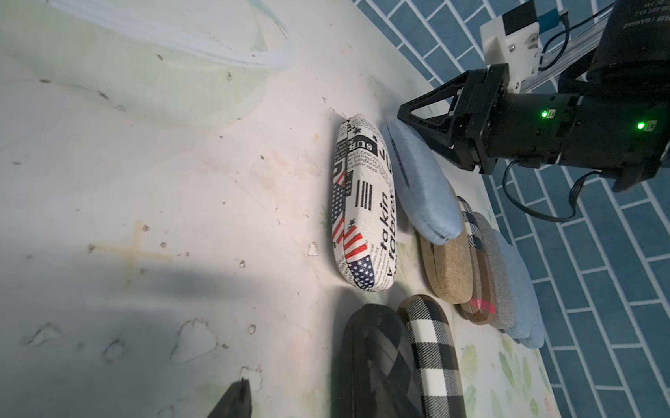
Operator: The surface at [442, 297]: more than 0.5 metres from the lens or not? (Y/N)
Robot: N
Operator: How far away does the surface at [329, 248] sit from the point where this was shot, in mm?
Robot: 208 millimetres
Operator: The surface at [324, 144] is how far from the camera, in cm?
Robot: 25.4 centimetres
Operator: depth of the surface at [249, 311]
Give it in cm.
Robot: 14.4 centimetres
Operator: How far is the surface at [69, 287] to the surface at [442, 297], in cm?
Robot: 29.5 centimetres
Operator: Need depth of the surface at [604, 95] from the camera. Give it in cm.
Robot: 22.8 centimetres
